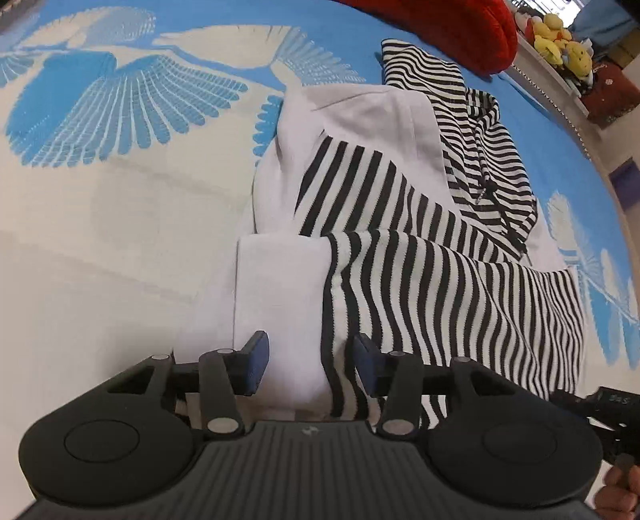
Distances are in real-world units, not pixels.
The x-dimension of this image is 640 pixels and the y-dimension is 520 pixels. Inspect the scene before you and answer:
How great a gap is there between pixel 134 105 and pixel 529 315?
0.430m

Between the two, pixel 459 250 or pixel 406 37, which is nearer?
pixel 459 250

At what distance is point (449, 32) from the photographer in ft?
1.432

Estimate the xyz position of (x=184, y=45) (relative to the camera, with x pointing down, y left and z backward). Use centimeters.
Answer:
(-23.8, 13.8, -23.0)

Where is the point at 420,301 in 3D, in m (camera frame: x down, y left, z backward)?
(0.024, -0.078, -0.205)

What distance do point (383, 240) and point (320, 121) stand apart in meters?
0.124

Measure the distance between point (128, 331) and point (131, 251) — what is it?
50mm

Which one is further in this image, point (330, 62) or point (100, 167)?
point (330, 62)

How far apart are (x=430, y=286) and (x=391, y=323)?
47mm

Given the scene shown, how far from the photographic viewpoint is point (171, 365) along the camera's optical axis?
86 millimetres

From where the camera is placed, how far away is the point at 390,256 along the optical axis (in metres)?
0.203

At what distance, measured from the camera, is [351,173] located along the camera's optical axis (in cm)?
22.9

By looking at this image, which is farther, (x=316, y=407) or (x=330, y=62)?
(x=330, y=62)

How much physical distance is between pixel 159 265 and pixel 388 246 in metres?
0.152

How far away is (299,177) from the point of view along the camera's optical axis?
207 mm

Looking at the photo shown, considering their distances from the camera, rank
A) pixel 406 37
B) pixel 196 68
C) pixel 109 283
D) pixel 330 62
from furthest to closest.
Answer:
pixel 406 37
pixel 330 62
pixel 196 68
pixel 109 283

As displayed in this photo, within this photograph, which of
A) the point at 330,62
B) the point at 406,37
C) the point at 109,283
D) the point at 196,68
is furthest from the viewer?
the point at 406,37

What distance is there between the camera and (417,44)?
45.3 centimetres

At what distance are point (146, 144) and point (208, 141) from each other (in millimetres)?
50

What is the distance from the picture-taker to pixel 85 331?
0.437ft

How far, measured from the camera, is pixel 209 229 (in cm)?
18.3

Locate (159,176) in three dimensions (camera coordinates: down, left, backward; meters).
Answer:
(-0.064, 0.109, -0.184)

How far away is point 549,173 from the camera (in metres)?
0.448
